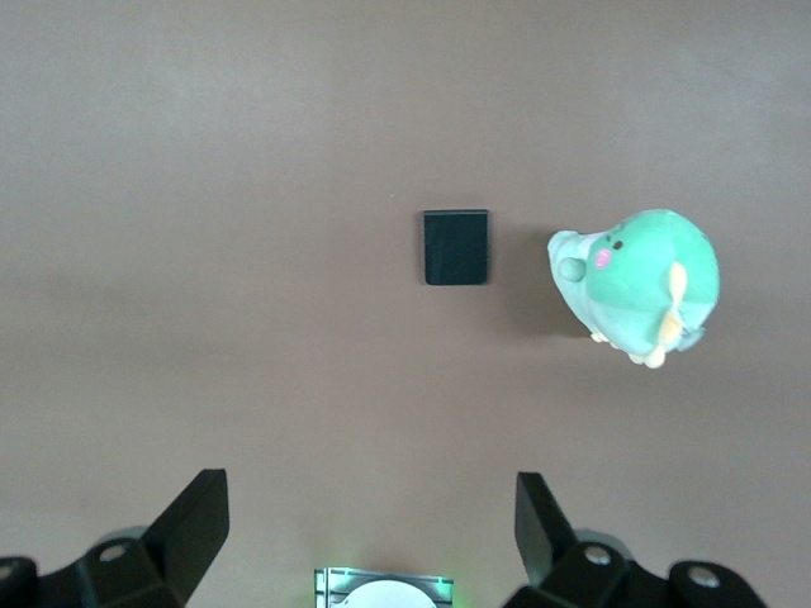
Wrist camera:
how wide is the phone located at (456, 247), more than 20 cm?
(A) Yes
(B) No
(B)
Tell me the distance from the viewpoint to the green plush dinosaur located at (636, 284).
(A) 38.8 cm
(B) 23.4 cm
(A)
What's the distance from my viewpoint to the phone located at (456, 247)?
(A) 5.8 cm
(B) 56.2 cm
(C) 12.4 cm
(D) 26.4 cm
(B)
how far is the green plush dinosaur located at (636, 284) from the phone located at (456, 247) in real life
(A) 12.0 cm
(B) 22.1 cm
(B)
